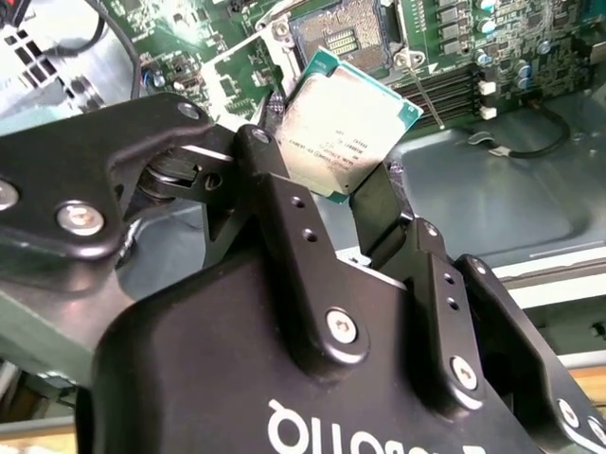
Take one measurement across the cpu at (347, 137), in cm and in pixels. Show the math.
Actual size ~ 4.5 cm
Edge pixels: (288, 100), (383, 159)
Size in pixels = sqrt((383 - 288)**2 + (159 - 100)**2) = 112 px
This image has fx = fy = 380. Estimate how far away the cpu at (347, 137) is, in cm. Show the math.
Distance = focal length * actual size / size in pixels = 380 * 4.5 / 112 = 15.3 cm
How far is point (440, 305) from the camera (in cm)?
8.9
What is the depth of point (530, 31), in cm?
24.7
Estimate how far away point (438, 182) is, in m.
0.268
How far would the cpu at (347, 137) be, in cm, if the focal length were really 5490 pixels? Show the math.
Distance = focal length * actual size / size in pixels = 5490 * 4.5 / 112 = 220.6 cm
